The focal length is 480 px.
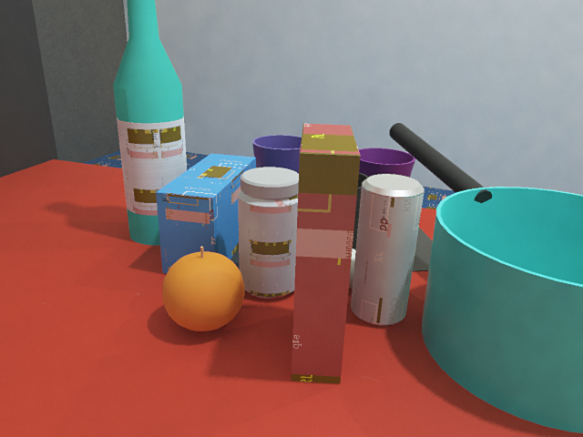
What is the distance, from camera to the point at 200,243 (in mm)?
494

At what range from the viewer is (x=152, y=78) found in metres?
0.52

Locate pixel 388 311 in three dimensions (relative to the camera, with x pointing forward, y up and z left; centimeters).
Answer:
(43.2, -8.5, -8.8)

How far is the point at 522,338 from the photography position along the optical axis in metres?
0.32

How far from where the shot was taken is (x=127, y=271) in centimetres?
52.3

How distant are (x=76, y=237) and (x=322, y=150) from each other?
0.42 meters

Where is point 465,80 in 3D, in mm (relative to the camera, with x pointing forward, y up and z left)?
(2693, 780, -986)

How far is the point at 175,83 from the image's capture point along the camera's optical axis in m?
0.54

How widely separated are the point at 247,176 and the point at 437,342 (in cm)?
22.4

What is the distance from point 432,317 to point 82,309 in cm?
32.2

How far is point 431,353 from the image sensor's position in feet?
1.33

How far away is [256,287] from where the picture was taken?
0.47 meters

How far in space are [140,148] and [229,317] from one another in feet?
0.78

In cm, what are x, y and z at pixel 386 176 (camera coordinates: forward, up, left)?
(42.6, 3.8, -8.5)

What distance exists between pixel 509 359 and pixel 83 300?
1.253 feet

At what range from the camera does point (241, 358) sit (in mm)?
396

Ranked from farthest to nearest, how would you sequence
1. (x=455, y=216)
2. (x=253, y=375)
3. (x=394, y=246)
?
(x=455, y=216) > (x=394, y=246) > (x=253, y=375)

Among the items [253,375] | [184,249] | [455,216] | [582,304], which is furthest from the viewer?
[184,249]

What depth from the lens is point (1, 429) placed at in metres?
0.32

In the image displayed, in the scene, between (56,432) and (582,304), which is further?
(56,432)

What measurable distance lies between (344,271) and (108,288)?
278 mm

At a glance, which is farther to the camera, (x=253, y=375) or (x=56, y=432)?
(x=253, y=375)
